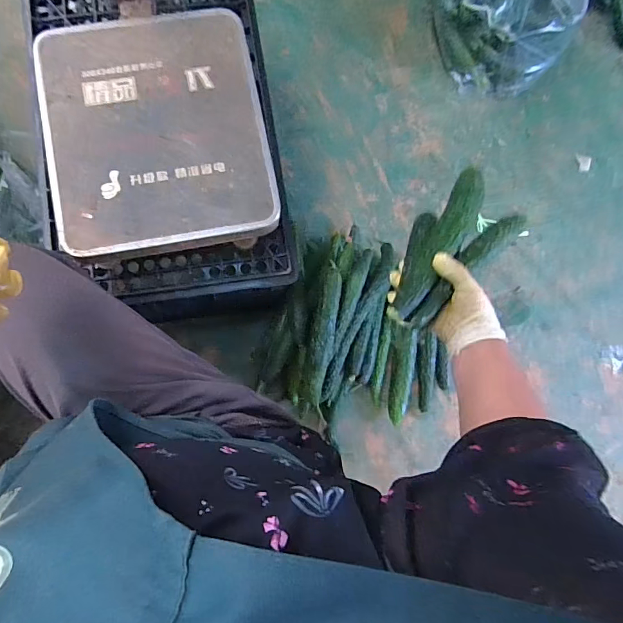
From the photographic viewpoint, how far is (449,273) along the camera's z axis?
56.1 cm

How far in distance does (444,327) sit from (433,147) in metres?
0.60

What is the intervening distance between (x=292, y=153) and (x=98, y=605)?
926mm

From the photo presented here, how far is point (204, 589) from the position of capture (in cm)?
15.3

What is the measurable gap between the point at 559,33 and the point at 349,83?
421 mm

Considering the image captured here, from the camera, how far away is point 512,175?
41.72 inches

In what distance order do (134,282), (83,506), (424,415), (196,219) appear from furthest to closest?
(424,415) > (134,282) > (196,219) > (83,506)

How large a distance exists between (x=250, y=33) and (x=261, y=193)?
347 millimetres

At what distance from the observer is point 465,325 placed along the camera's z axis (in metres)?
0.56

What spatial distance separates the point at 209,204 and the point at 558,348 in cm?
82.9

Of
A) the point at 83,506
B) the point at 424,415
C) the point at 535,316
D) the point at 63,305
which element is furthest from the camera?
the point at 535,316

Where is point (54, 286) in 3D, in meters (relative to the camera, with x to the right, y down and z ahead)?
(-0.272, -0.027, 0.404)

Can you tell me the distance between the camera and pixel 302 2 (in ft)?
3.38

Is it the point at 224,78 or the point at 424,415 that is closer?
the point at 224,78

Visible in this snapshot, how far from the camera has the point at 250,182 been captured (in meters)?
0.57

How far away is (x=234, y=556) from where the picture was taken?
15.7 centimetres

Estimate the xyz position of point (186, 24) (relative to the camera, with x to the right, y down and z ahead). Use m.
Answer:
(-0.186, -0.414, 0.597)

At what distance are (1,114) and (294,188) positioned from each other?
0.68 metres

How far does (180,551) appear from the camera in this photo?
0.525 ft

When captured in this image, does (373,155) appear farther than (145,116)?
Yes

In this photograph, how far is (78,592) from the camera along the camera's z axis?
164 mm

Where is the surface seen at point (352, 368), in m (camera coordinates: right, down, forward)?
(0.069, 0.107, 0.797)

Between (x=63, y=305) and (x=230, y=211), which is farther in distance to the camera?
(x=230, y=211)
